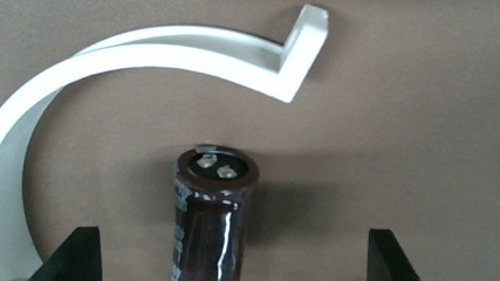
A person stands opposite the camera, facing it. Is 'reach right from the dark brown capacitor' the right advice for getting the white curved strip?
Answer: Yes.
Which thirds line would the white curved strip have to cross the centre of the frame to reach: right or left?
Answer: Right.
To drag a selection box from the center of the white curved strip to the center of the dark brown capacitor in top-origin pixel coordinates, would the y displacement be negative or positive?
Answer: Positive.
